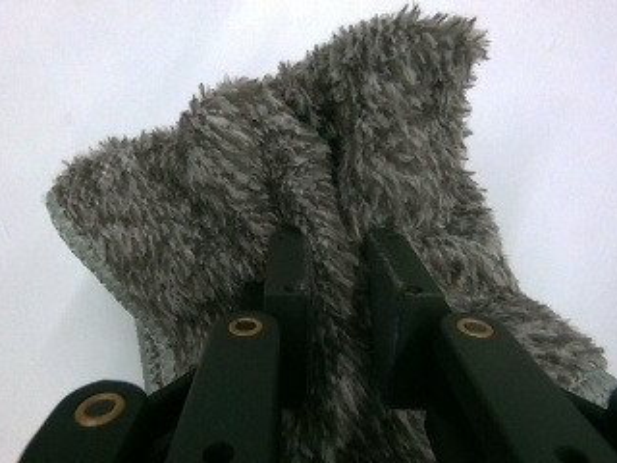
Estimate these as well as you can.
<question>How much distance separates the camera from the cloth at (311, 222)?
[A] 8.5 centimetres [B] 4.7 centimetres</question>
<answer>[A]</answer>
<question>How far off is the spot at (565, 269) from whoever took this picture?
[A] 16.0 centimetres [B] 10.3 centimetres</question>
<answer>[A]</answer>
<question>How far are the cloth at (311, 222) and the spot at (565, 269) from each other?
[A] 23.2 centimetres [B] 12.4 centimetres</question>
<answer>[B]</answer>
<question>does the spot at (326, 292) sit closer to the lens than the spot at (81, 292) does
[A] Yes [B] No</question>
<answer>[A]</answer>
